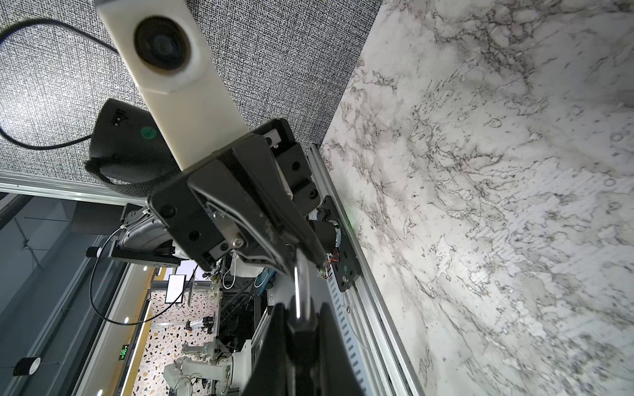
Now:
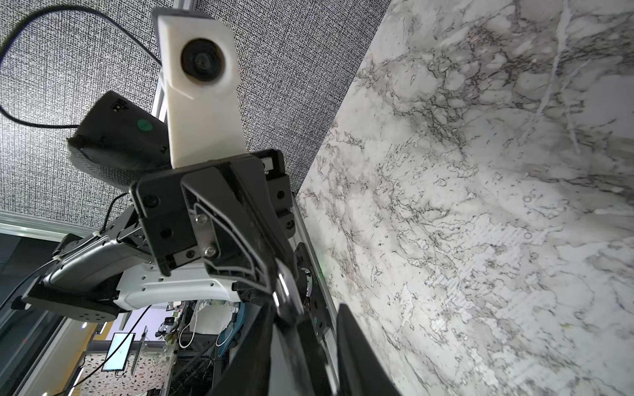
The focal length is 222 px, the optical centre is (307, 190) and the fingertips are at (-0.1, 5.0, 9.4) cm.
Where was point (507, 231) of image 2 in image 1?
[580, 178]
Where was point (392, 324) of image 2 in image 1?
[426, 275]
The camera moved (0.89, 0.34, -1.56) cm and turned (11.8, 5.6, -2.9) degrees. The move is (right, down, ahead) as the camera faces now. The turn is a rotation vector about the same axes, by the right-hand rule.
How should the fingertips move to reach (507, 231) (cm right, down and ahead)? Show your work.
In image 1: (580, 178)
Lens distortion: small
Without the rotation = (580, 178) rotated by (-11.8, -5.6, 2.9) degrees = (534, 235)
Parallax in x = 534 - 507 = 27 px
Pixels from centre = 534 - 307 = 227 px
Depth = (focal length · move right - pixels from centre · move ahead) / parallax = (222 · 0.89 - 227 · (-1.56)) / 27 = (197.58 - (-354.12)) / 27 = 551.7 / 27 = 20.4 cm
Right of the camera ≈ 18.5 cm
Down from the camera ≈ 3.6 cm
Offset = (right, down, depth) - fingertips = (18.5, 3.6, 20.4) - (-0.1, 5.0, 9.4) = (18.6, -1.4, 11.0) cm
Between the fingers? no
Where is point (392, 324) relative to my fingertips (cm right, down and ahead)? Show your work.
In image 1: (426, 275)
Lens distortion: small
Without the rotation = (426, 275) rotated by (-11.8, -5.6, 2.9) degrees = (405, 333)
Parallax in x = 405 - 392 = 13 px
Pixels from centre = 405 - 307 = 98 px
Depth = (focal length · move right - pixels from centre · move ahead) / parallax = (222 · 0.89 - 98 · (-1.56)) / 13 = (197.58 - (-152.88)) / 13 = 350.46 / 13 = 27.0 cm
Right of the camera ≈ 10.4 cm
Down from the camera ≈ 15.4 cm
Offset = (right, down, depth) - fingertips = (10.4, 15.4, 27.0) - (-0.1, 5.0, 9.4) = (10.5, 10.4, 17.6) cm
Between the fingers? no
